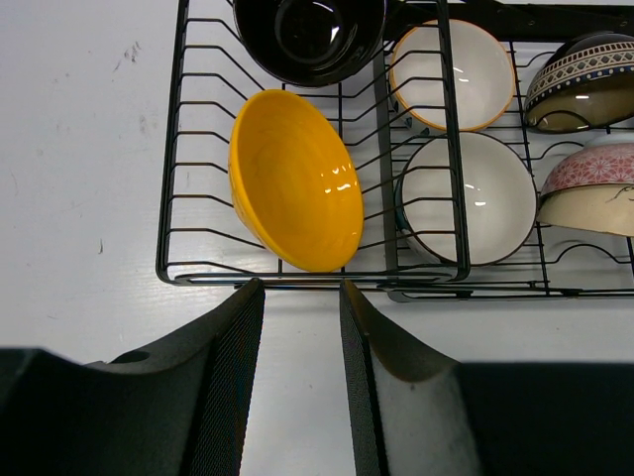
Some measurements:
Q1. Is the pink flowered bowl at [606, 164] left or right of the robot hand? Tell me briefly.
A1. Pretty sure it's right.

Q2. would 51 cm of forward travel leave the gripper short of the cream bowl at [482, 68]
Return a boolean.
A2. false

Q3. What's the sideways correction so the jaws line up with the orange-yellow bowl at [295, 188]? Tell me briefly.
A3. 1.0 cm to the left, roughly.

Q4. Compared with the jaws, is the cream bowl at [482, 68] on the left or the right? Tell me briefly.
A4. Right, I think.

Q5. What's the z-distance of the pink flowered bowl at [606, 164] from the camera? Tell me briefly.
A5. 30.3 cm or so.

